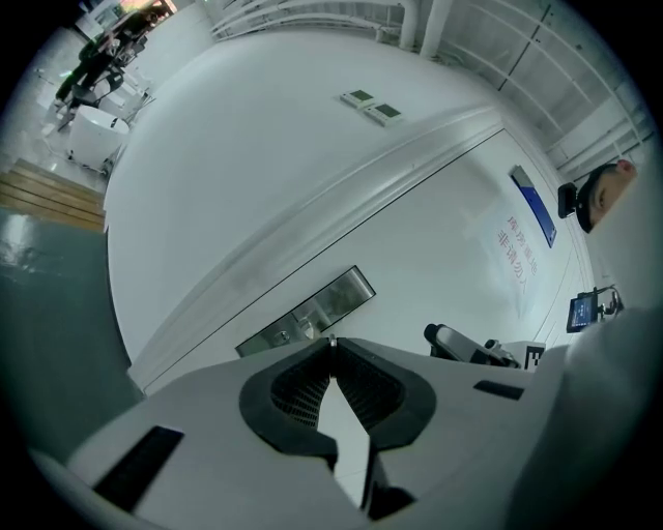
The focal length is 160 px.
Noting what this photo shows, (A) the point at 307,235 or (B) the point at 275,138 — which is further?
(B) the point at 275,138

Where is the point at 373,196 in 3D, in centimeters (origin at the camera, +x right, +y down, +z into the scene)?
(8.8, -13.9, 30.2)

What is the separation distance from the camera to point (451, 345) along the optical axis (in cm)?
15.1

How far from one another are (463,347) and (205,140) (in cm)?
87.5

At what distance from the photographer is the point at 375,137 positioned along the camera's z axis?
0.32m

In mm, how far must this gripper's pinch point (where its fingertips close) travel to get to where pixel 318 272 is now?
201

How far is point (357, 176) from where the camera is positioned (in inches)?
11.58

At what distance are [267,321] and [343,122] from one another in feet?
1.74

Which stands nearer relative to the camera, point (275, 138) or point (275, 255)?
point (275, 255)

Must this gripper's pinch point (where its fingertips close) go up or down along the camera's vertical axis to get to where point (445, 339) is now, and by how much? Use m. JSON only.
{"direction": "down", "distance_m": 0.040}

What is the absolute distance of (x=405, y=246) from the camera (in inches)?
11.67

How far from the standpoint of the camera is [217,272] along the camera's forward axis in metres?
0.30

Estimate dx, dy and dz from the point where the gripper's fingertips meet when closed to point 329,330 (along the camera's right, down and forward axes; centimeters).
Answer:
(-0.9, 7.9, 18.3)

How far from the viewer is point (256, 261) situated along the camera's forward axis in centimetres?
30.0

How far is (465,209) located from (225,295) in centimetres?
58.2

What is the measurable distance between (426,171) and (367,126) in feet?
0.64

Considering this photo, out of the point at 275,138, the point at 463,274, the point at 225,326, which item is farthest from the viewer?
the point at 275,138

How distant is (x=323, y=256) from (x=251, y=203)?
0.21m

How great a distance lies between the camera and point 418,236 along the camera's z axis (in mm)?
296

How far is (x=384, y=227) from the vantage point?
30.4 cm

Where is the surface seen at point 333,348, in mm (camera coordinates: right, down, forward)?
(2, 56, 96)

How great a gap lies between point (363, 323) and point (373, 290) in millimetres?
68

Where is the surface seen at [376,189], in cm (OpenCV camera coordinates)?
(9.5, -15.3, 30.0)

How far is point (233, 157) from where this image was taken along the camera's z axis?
36.1 cm

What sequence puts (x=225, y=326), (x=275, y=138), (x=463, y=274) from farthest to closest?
1. (x=275, y=138)
2. (x=225, y=326)
3. (x=463, y=274)

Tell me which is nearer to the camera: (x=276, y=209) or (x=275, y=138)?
(x=276, y=209)

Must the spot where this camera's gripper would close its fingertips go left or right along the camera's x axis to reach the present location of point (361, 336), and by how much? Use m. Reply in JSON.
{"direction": "right", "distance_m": 0.051}
